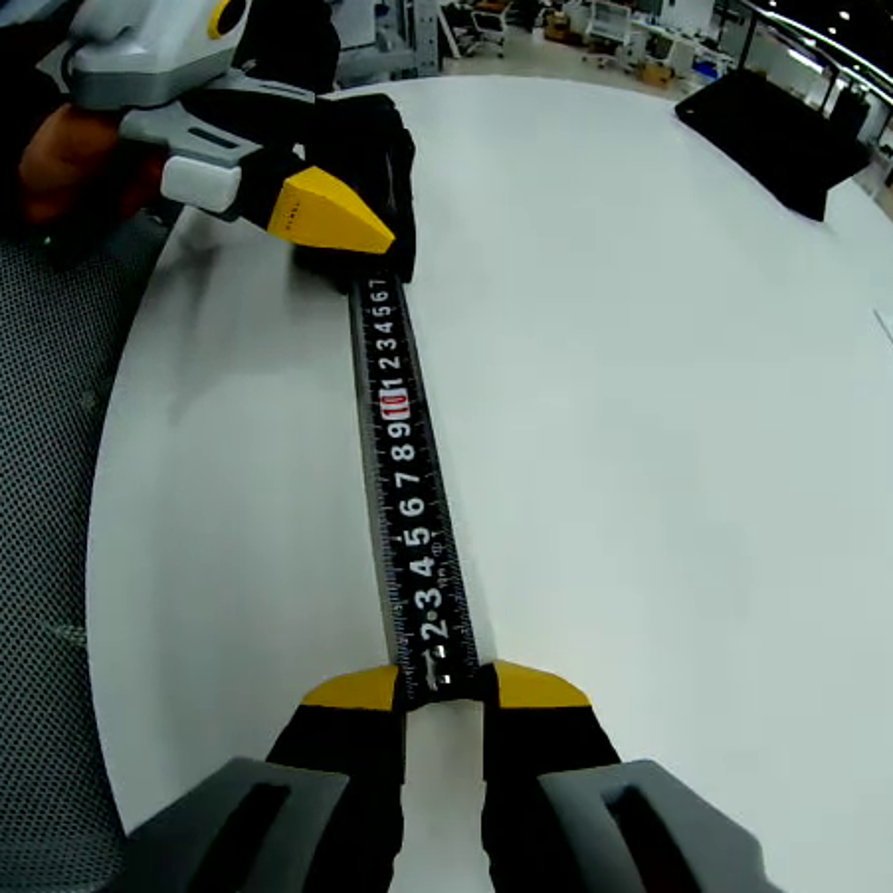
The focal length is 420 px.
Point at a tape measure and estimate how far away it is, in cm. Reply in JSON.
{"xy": [422, 579], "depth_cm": 11.6}
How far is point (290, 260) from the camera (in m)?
0.20
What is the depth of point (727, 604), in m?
0.13
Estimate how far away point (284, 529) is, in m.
0.14
